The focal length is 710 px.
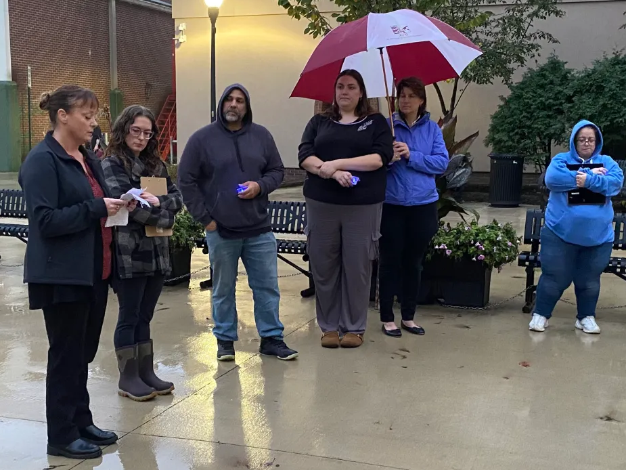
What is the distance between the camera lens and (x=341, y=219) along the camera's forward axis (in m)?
4.98

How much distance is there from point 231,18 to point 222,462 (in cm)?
1600

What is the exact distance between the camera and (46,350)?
200 inches

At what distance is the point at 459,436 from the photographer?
3626 mm

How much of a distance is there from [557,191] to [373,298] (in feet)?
6.69

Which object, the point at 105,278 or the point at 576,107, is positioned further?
the point at 576,107

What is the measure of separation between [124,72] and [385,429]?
2636 centimetres

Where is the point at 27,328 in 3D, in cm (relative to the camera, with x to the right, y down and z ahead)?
(-225, 73, 564)

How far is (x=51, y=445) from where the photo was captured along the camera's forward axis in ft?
11.1

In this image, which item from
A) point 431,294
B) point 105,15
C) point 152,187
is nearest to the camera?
point 152,187

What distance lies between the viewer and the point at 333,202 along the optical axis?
16.2 feet

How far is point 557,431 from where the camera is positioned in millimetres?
3676

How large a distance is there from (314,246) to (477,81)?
32.6 ft

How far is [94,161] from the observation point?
3.42m

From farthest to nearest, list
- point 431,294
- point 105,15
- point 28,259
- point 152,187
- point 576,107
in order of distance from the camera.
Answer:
point 105,15
point 576,107
point 431,294
point 152,187
point 28,259

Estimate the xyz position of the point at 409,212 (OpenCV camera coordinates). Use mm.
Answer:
(714, -167, 5270)

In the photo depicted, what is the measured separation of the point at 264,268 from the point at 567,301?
3023 mm

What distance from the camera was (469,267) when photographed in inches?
241

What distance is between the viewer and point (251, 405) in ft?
13.3

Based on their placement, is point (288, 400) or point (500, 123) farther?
point (500, 123)

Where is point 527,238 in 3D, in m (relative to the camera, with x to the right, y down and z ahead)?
(1.87, 0.03, 6.22)

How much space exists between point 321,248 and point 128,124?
5.53ft
